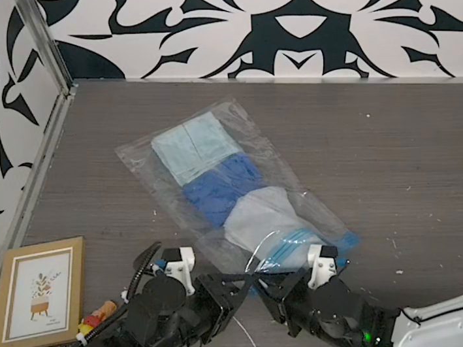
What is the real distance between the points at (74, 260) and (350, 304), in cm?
54.5
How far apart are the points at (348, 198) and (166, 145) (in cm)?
40.2
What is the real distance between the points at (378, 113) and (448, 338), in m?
0.70
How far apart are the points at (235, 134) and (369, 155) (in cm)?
30.4
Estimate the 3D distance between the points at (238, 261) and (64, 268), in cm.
33.7
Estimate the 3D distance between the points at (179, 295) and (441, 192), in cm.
62.1
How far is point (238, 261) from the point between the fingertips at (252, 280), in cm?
3.8
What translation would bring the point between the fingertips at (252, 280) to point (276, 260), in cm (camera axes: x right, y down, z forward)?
4.0, -3.0, 0.9
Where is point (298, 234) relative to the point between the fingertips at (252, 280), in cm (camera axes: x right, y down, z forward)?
7.7, -7.5, -0.1
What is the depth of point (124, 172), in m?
1.03
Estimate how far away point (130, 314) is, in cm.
61.3
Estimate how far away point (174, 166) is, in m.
1.03
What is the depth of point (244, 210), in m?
0.92
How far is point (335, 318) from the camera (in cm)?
63.4
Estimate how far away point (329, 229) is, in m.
0.92
